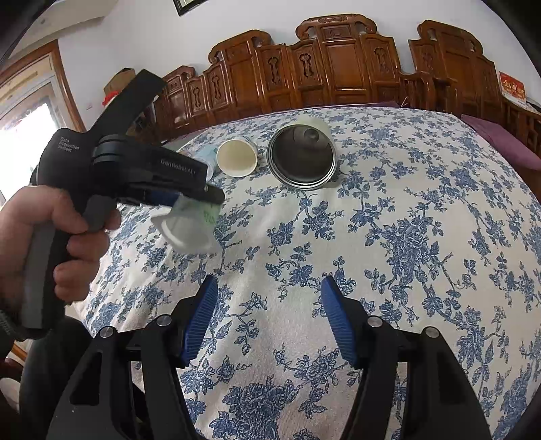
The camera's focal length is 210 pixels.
point (253, 122) depth estimate (cm): 68
lens-to-point (269, 193) distance (cm): 30
depth at point (413, 190) (cm): 22
point (138, 221) z distance from camera (cm): 36
point (223, 77)/point (128, 168) farther from lens: point (223, 77)
depth at point (313, 277) (cm): 18
d(point (269, 193), point (313, 277)) (cm): 16
